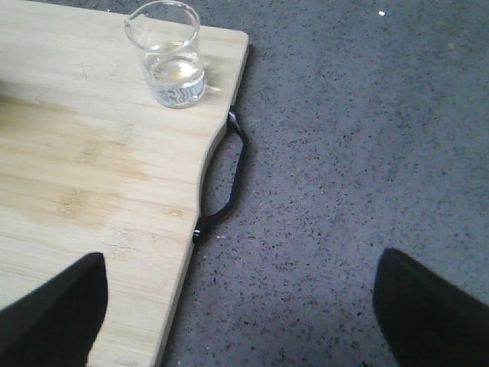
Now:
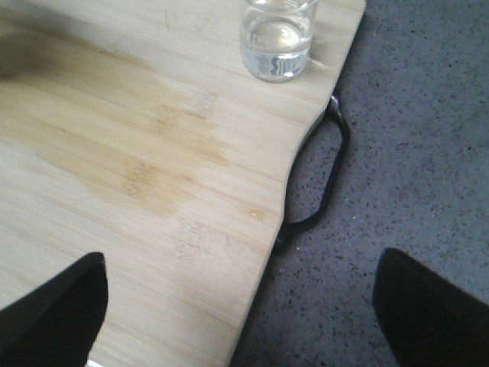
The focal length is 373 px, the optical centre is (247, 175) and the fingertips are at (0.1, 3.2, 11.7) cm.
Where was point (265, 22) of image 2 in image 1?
[165, 61]
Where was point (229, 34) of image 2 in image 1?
[138, 75]
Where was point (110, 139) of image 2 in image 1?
[43, 174]
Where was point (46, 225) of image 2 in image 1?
out of view
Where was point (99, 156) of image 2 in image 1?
[35, 189]
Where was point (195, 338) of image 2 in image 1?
[133, 319]
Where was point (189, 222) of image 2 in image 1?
[119, 229]
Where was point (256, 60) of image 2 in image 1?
[161, 93]
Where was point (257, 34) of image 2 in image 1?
[158, 72]
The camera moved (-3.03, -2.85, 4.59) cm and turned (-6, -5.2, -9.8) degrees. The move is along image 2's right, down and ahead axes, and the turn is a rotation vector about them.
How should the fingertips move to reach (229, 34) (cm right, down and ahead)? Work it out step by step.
Match in image 1: (138, 75)
Lens distortion: small
Without the rotation = (138, 75) rotated by (6, 5.2, 9.8) degrees = (193, 20)
Shift in x = 193 - 229 = -36 px
Pixels from centre = 193 - 247 = -54 px
Depth = (focal length × move right - pixels from centre × move ahead) / shift = (373 × (-3.03) - (-54) × 4.59) / (-36) = (-1130.19 - (-247.86)) / (-36) = -882.33 / (-36) = 24.5 cm
Right of the camera = (x - centre x) × depth / focal length = (229 - 247) × 24.5 / 373 = -1.2 cm
Down from the camera = (y - centre y) × depth / focal length = (34 - 175) × 24.5 / 373 = -9.3 cm
Offset = (right, down, depth) - fingertips = (-1.2, -9.3, 24.5) - (0.1, 3.2, 11.7) = (-1.3, -12.5, 12.8) cm
Would the fingertips close on that exact spot? no
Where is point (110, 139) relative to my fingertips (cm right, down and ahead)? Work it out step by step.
Match in image 1: (43, 174)
Lens distortion: small
Without the rotation = (43, 174) rotated by (6, 5.2, 9.8) degrees = (89, 105)
Shift in y = 105 - 139 = -34 px
Pixels from centre = 105 - 175 = -70 px
Depth = (focal length × move down - pixels from centre × move ahead) / shift = (373 × (-2.85) - (-70) × 4.59) / (-34) = (-1063.05 - (-321.3)) / (-34) = -741.75 / (-34) = 21.8 cm
Right of the camera = (x - centre x) × depth / focal length = (110 - 247) × 21.8 / 373 = -8.0 cm
Down from the camera = (y - centre y) × depth / focal length = (139 - 175) × 21.8 / 373 = -2.1 cm
Offset = (right, down, depth) - fingertips = (-8.0, -2.1, 21.8) - (0.1, 3.2, 11.7) = (-8.1, -5.3, 10.1) cm
Would the fingertips close on that exact spot? no
